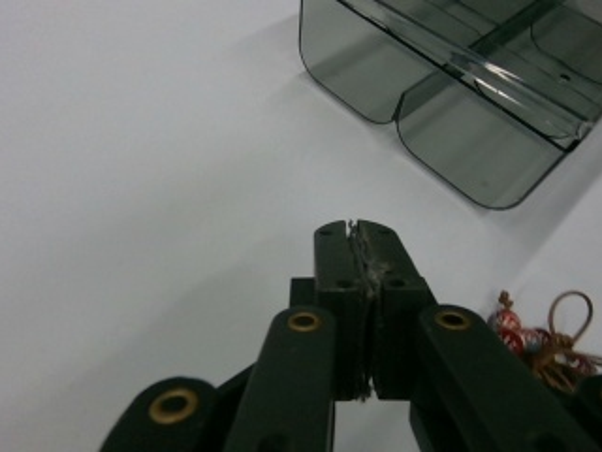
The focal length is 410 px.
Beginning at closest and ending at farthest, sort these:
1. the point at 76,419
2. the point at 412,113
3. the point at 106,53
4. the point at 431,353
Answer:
the point at 431,353
the point at 76,419
the point at 412,113
the point at 106,53

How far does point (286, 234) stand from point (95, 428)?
0.278ft

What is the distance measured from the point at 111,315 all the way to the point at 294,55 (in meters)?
0.15

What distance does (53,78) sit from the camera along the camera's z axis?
0.19 meters

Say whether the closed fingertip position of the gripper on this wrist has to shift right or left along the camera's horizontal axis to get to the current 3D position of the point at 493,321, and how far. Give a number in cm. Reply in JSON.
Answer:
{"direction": "right", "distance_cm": 5.1}

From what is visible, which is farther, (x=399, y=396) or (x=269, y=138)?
(x=269, y=138)

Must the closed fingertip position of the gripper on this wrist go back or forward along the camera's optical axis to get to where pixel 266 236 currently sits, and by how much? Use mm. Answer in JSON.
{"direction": "forward", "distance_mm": 42}

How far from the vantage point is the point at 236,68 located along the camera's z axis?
20.4 centimetres

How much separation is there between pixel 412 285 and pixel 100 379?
0.10 meters

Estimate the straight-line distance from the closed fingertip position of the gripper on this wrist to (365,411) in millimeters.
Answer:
52

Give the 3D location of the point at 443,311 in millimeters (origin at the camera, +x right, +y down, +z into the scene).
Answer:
(25, 15, 70)

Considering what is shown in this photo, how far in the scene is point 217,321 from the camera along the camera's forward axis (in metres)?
0.14

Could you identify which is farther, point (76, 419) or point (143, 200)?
point (143, 200)

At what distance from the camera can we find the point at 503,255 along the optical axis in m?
0.16

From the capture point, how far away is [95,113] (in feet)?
0.59

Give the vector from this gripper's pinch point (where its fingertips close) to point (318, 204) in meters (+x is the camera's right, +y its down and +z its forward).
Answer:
(-0.008, -0.015, 0.051)

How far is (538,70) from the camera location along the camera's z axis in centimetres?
20.8

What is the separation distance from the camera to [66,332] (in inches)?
5.14

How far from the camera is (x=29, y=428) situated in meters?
0.12

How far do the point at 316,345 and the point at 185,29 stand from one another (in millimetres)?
208

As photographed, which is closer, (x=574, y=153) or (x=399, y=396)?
(x=399, y=396)

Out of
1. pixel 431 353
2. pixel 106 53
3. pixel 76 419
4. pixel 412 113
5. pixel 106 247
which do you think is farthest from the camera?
pixel 106 53

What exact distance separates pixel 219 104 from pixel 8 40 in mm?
110

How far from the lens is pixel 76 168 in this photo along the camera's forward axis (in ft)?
0.54

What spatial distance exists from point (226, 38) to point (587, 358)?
0.21 m

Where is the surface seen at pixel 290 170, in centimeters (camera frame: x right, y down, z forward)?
(-0.4, -2.3, 17.1)

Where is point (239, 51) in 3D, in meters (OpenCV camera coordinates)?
(-0.031, -0.090, 0.211)
